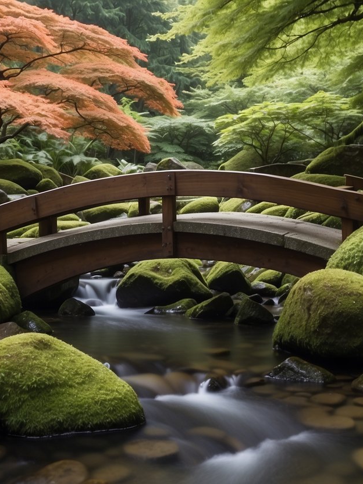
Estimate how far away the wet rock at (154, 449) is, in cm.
341.6
